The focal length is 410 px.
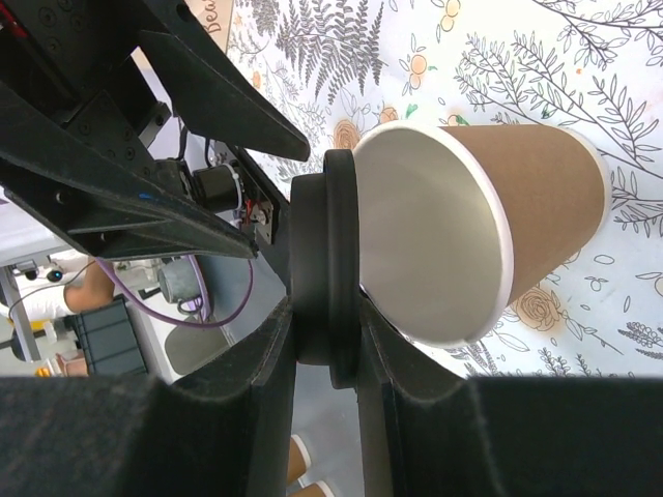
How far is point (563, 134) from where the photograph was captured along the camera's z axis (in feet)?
0.575

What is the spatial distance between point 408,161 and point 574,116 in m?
0.078

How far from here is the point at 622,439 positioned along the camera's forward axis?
0.101 feet

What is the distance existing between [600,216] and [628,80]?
0.055 metres

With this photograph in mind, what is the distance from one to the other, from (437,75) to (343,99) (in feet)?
0.326

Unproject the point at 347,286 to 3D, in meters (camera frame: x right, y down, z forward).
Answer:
(0.004, 0.009, 0.113)

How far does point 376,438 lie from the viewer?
6.9 centimetres

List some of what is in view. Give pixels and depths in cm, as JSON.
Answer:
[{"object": "black lid", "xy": [326, 260], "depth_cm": 11.8}, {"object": "takeout coffee", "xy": [539, 207], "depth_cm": 13.6}]

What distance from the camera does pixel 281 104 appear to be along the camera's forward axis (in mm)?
407

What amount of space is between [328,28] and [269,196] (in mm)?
226

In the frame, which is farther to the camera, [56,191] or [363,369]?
[56,191]

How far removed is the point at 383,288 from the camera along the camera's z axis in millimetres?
185

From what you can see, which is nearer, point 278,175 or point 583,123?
point 583,123

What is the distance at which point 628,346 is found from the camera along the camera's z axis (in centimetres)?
18.6

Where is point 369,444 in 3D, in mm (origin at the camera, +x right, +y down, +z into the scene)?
(8, 39, 82)

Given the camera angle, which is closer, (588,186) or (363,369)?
(363,369)

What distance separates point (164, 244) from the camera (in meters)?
0.192

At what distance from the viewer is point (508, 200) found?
12.4 centimetres
